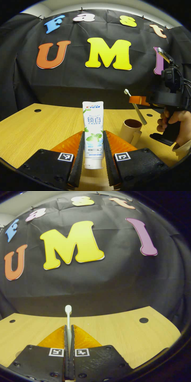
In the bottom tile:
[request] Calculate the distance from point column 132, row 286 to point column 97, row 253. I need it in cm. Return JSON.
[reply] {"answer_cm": 26.3}
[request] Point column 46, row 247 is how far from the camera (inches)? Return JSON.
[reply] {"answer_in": 15.7}
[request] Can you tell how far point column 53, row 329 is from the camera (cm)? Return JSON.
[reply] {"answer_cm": 33.1}
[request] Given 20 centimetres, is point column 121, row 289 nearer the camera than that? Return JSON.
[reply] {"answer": false}
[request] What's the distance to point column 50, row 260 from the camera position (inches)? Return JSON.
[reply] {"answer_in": 16.2}
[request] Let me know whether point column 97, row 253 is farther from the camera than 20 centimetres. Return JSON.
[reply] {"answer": true}
